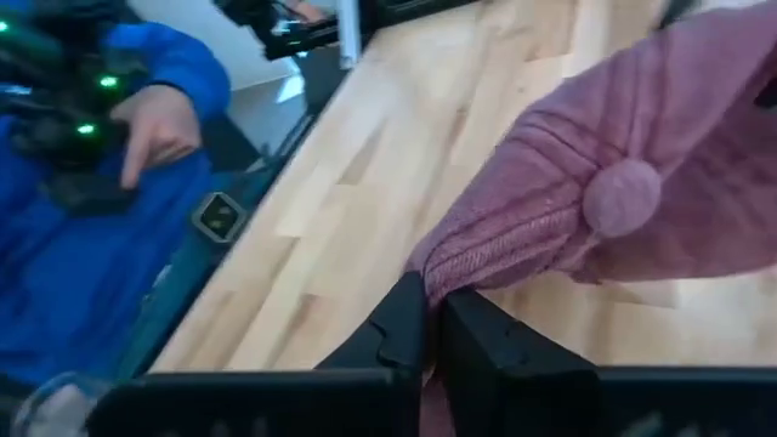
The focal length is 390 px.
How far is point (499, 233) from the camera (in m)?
0.095
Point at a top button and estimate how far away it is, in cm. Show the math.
Pixel: (622, 193)
Opposite edges: (585, 220), (660, 175)
Size in pixels = √((660 - 585)² + (220 - 175)²) = 87 px
Physical size ≈ 1.9 cm
Depth = focal length · physical size / size in pixels = 390 · 1.9 / 87 = 8.5 cm
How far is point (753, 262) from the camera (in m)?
0.104
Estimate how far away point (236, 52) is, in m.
3.396
